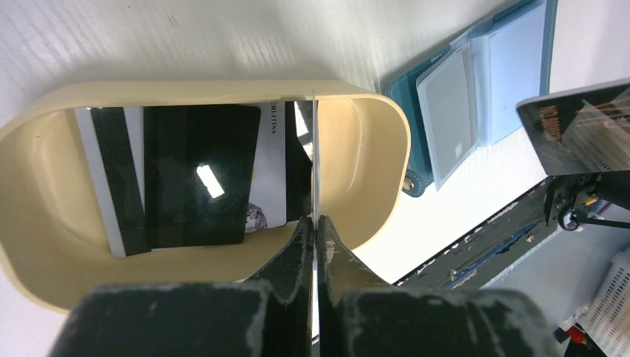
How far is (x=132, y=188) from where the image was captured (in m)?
0.157

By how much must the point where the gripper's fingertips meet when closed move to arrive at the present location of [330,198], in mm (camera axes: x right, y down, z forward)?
(9, -5, 78)

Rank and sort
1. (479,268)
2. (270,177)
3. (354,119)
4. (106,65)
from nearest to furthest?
(106,65), (270,177), (354,119), (479,268)

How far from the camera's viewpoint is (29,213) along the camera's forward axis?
0.137 metres

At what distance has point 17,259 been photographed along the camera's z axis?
12.6cm

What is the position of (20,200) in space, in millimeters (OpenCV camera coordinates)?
(-125, 9, 133)

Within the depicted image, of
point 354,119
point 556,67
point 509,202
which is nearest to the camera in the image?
point 354,119

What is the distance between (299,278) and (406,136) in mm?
126

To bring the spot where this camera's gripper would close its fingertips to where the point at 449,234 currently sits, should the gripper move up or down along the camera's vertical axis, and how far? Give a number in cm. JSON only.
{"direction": "down", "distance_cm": 3.8}

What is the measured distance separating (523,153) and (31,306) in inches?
16.08

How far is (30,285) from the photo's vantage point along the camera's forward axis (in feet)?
0.425

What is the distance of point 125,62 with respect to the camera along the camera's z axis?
142mm

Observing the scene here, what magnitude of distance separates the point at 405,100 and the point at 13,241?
0.212 meters

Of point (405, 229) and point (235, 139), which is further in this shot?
point (405, 229)

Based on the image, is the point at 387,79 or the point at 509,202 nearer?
the point at 387,79

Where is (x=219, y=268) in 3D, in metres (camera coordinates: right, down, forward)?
(-0.057, 0.050, 0.181)

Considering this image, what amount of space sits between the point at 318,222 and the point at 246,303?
96mm

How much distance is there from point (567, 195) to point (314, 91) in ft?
1.354

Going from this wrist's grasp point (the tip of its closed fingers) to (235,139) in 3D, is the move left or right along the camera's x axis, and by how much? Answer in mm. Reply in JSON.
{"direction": "left", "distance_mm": 42}

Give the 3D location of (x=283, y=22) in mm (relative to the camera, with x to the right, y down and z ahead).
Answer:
(-19, -81, 165)

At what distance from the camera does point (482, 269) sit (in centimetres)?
39.5

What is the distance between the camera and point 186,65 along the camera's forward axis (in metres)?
0.153

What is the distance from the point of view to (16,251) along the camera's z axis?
0.127 m

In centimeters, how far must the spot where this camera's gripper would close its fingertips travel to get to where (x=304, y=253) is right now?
5.5

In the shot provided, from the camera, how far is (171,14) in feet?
0.465

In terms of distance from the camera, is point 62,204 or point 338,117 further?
point 338,117

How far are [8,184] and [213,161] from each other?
80 mm
